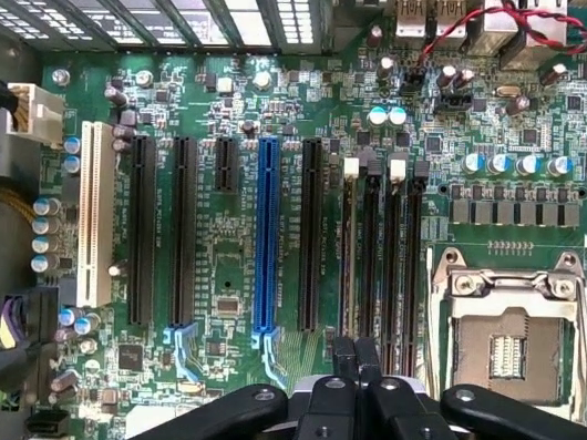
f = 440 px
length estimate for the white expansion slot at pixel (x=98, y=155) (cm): 8.4
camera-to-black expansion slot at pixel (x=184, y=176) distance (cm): 20.4
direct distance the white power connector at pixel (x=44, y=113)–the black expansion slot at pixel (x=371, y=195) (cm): 15.3
